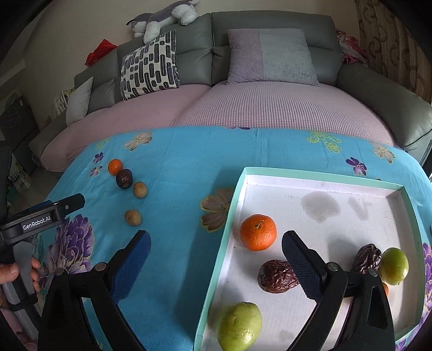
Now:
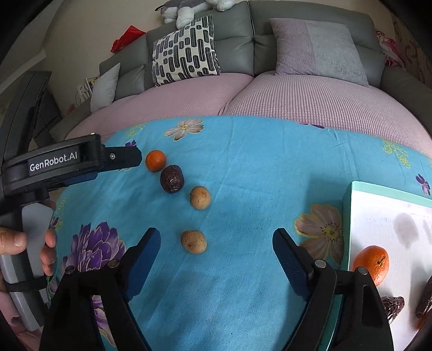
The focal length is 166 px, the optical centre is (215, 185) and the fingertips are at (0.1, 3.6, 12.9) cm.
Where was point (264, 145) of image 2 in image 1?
[192, 148]
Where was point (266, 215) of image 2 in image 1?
[182, 198]
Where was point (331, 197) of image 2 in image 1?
[235, 182]
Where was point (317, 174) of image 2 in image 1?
[228, 166]
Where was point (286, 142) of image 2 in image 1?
[209, 145]
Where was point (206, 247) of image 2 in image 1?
[141, 222]
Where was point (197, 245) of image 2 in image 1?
[135, 220]
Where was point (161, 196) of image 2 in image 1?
[117, 192]
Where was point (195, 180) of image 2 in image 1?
[140, 179]
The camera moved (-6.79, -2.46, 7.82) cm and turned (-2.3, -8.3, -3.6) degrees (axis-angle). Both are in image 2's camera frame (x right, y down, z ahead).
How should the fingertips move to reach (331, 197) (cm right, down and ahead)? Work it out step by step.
Match in image 1: (235, 182)
Lens distortion: too large to triangulate
Estimated depth ~ 15.6 cm
Right of the camera ~ 13.3 cm
Down from the camera ~ 1.3 cm
Offset = (right, down, depth) - fingertips = (13.3, 1.3, 15.6) - (0.1, 3.6, 12.9) = (13.2, -2.3, 2.7) cm
Would the fingertips close on that exact spot? no
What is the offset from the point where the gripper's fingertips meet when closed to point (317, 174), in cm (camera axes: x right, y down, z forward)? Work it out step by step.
Match in image 1: (228, 166)
Lens distortion: too large to triangulate
Estimated depth ~ 18.0 cm
Right of the camera ~ 13.0 cm
Down from the camera ~ -1.5 cm
Offset = (right, down, depth) - fingertips = (13.0, -1.5, 18.0) - (0.1, 3.6, 12.9) = (12.9, -5.1, 5.1) cm
Would the fingertips close on that exact spot? no
